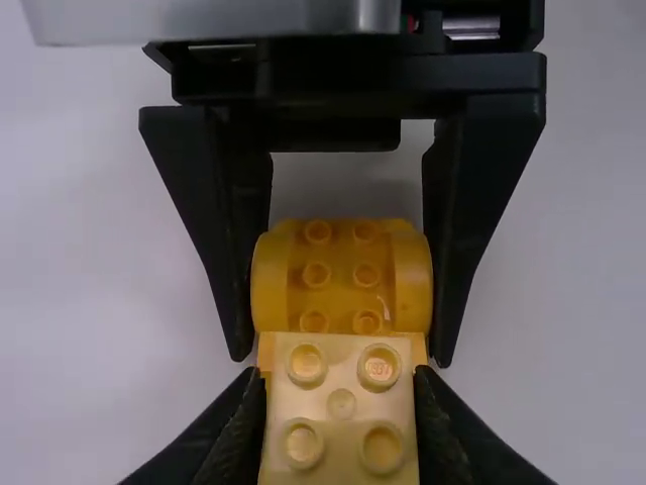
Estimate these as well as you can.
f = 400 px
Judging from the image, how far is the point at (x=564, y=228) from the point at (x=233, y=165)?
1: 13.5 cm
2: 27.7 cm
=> 1
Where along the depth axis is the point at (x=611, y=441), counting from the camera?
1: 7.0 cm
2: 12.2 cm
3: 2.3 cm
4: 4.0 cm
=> 2
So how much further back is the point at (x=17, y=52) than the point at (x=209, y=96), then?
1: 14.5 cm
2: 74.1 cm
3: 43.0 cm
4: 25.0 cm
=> 1
